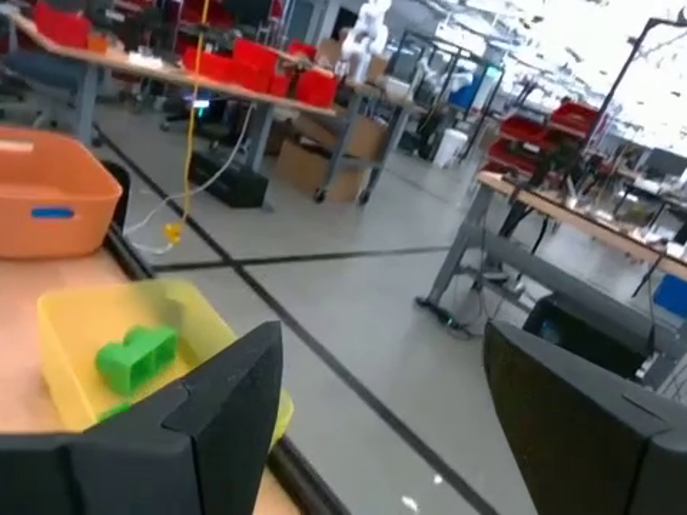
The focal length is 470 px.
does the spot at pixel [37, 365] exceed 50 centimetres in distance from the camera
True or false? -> False.
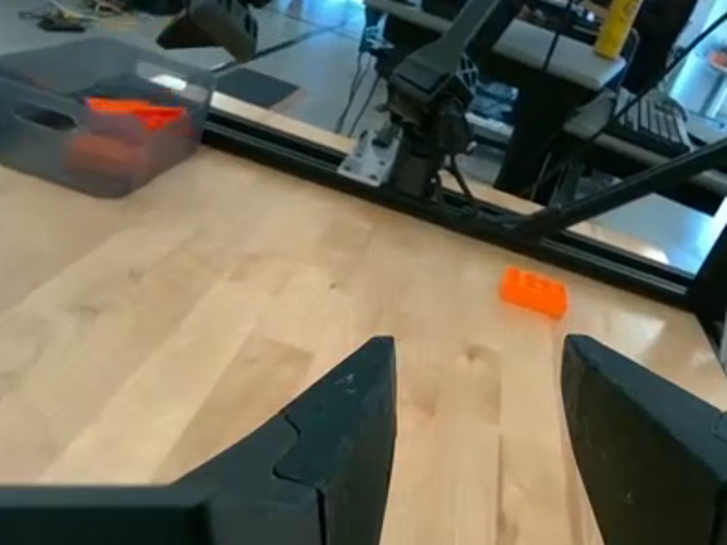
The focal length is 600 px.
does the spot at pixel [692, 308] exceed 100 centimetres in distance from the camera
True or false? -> False.
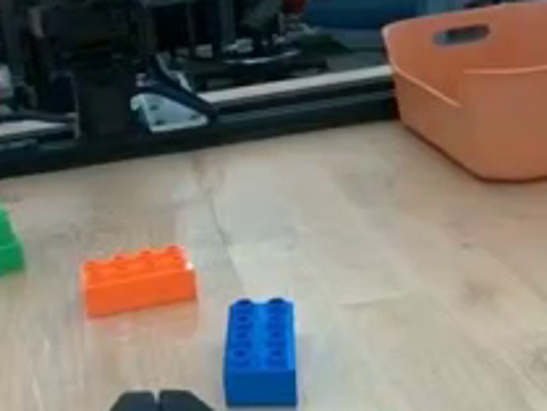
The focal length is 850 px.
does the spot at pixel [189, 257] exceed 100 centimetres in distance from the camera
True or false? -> False.
